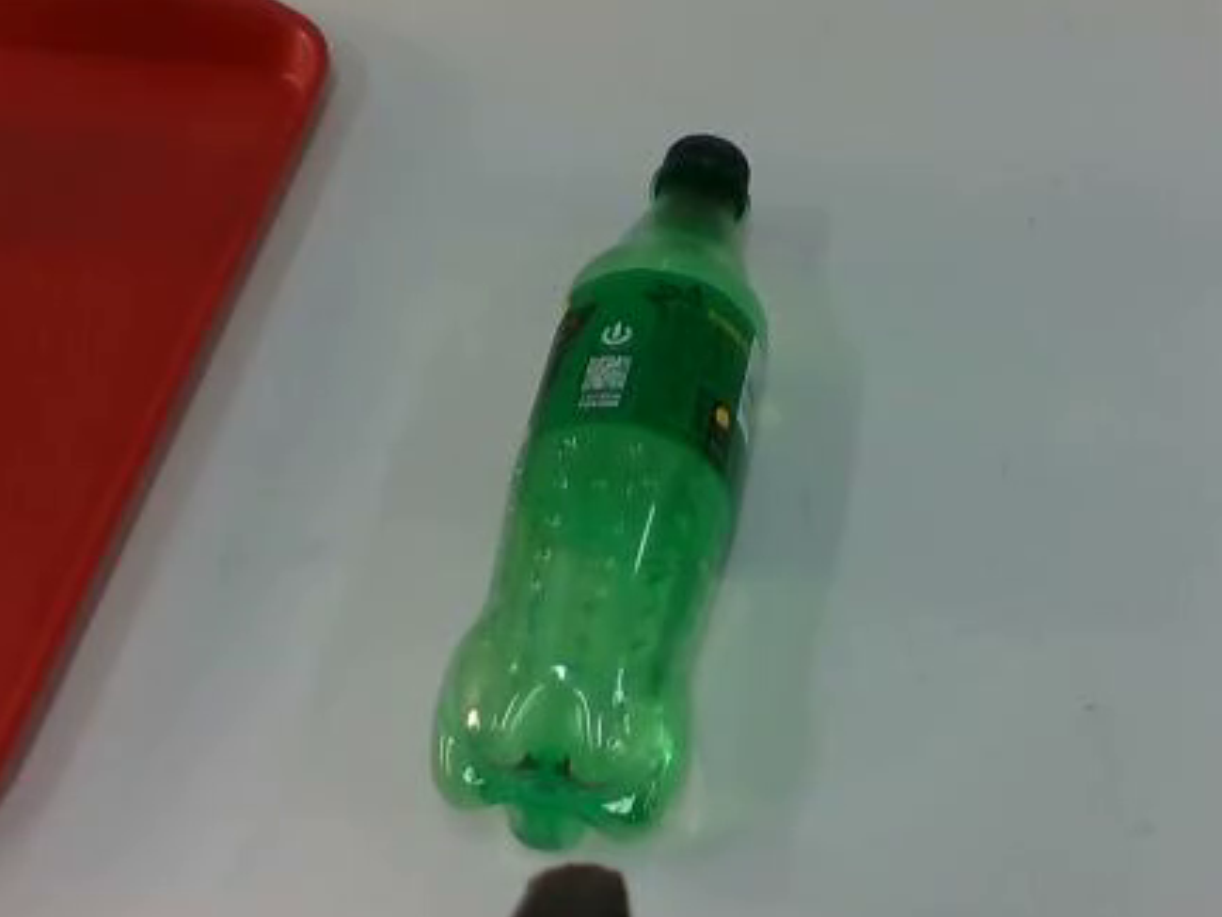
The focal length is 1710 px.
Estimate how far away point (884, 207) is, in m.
0.597
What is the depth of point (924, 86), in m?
0.640
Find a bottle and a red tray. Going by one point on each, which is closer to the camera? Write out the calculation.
Bottle: pixel (560, 726), depth ≈ 40.9 cm
Red tray: pixel (15, 311), depth ≈ 56.6 cm
Compare the depths: 40.9 < 56.6
Answer: bottle
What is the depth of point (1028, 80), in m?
0.642
